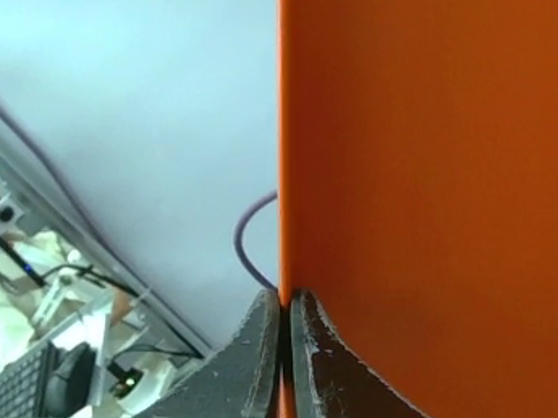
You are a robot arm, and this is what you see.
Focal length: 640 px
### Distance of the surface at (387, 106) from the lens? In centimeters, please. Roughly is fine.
16 cm

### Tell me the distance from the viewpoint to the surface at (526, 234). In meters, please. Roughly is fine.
0.17 m

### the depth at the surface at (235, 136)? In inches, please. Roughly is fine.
33 in

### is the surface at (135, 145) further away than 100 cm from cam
No

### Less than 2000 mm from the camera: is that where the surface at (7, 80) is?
Yes

